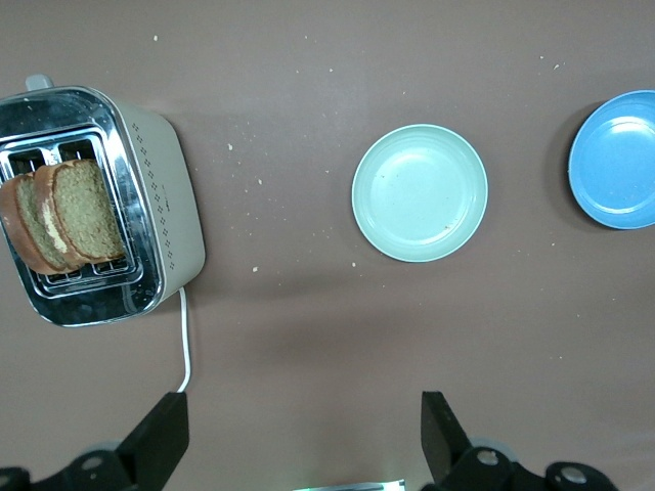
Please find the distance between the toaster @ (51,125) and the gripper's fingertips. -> That's about 39.9 cm.
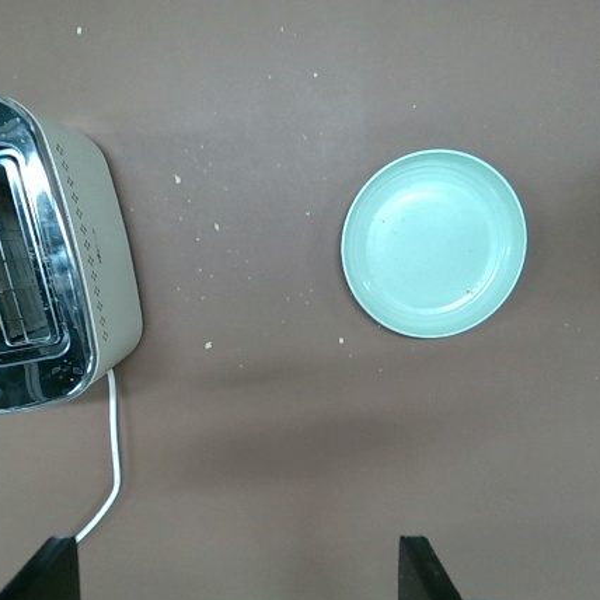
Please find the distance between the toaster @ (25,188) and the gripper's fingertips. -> That's about 35.5 cm.
